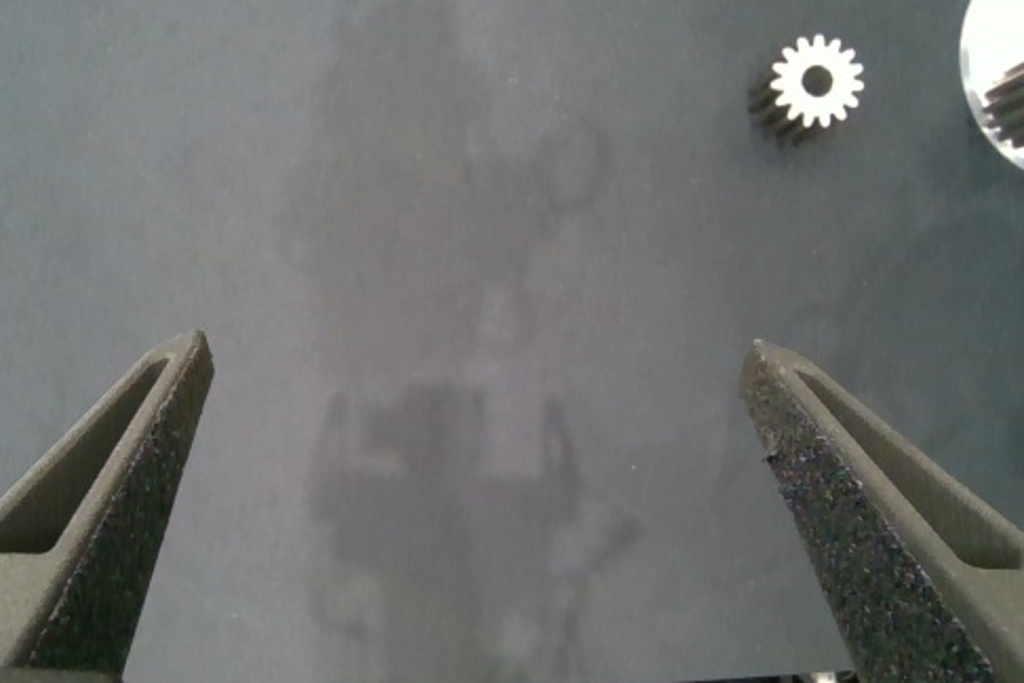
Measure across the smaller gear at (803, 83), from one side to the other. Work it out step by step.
True size ≈ 3.9 cm
Edge pixels: (781, 61), (839, 120)
Apparent size = sqrt((839 - 781)^2 + (120 - 61)^2) = 83 px
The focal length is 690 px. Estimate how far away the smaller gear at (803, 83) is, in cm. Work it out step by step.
Distance = focal length * true size / apparent size = 690 * 3.9 / 83 = 32.4 cm
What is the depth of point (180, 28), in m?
0.35
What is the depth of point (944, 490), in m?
0.09
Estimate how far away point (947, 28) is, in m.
0.34
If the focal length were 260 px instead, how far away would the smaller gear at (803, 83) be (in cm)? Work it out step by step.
Distance = focal length * true size / apparent size = 260 * 3.9 / 83 = 12.2 cm
